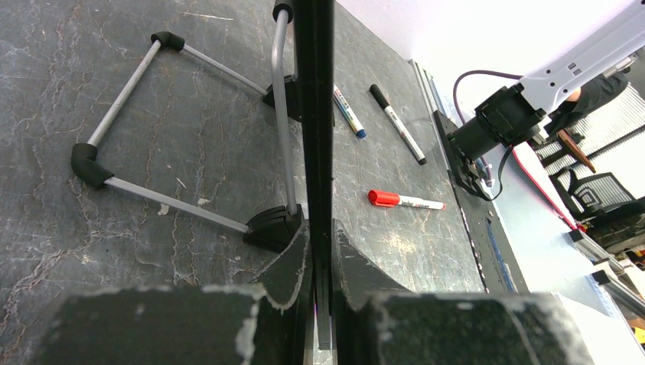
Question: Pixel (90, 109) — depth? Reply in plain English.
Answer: Around 0.197 metres.

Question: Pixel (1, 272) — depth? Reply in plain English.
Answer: Around 0.134 metres.

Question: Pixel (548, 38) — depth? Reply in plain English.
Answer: Around 0.762 metres.

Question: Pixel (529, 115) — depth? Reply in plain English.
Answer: Around 0.479 metres.

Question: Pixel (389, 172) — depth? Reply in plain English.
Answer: Around 0.391 metres.

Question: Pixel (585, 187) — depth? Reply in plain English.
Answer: Around 3.496 metres.

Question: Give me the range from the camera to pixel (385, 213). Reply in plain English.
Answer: Estimated at 0.337 metres.

